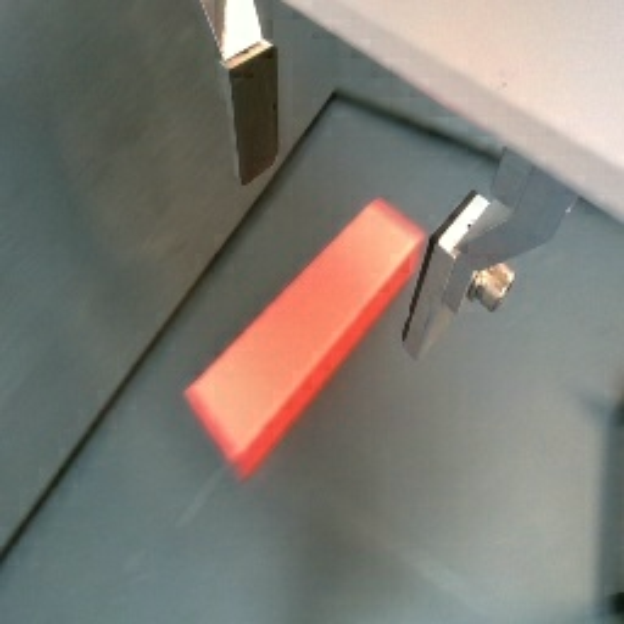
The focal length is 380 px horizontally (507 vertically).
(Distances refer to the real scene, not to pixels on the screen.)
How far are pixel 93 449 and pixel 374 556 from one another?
151 mm

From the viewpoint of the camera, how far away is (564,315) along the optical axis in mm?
245

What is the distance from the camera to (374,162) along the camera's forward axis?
0.318m

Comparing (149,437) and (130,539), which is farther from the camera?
(149,437)

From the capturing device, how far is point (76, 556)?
0.588 feet

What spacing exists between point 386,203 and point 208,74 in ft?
0.480

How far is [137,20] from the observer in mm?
231

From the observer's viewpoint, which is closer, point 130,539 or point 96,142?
point 130,539

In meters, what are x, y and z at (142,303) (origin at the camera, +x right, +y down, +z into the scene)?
(-0.095, -0.005, 0.224)

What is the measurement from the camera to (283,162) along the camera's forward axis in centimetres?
31.5

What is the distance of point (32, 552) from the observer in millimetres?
180

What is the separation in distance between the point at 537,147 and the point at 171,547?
0.188 m

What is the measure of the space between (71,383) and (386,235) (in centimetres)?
19.0

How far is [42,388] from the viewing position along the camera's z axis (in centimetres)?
18.9

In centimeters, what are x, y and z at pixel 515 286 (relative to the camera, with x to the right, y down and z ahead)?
(14.3, -1.4, 25.6)

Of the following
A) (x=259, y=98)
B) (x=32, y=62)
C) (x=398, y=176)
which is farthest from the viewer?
(x=398, y=176)

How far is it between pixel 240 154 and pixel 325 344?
86 millimetres

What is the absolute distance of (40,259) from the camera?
0.191 metres

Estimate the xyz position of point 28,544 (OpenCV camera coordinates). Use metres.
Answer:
(-0.133, 0.083, 0.182)

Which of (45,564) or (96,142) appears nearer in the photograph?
(45,564)

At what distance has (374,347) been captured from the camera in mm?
234

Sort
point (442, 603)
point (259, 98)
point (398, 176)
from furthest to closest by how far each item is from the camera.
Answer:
point (398, 176) → point (442, 603) → point (259, 98)

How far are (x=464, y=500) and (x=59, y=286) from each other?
0.223 meters
